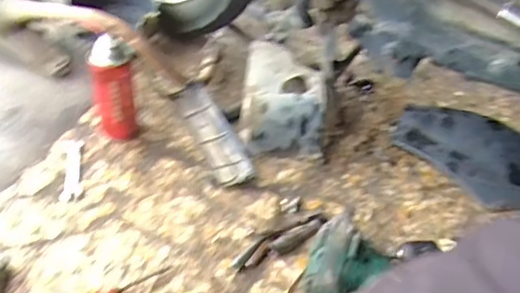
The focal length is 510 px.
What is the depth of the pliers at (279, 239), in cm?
68.6
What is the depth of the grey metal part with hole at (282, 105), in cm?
85.6
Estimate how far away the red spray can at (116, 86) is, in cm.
76.0
